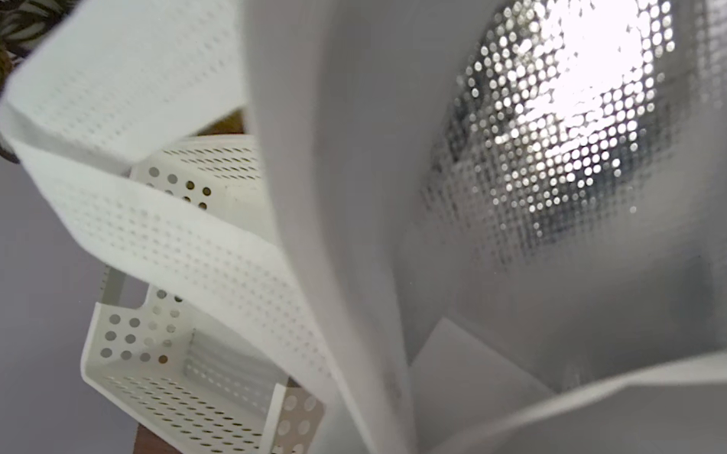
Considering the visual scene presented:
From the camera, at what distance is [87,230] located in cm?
13.4

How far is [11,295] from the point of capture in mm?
617

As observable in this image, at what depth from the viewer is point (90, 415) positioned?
26.09 inches

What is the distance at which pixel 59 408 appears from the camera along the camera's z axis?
0.64 metres

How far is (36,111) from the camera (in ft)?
0.40

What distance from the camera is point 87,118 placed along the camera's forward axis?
0.12m

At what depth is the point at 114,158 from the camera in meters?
0.12
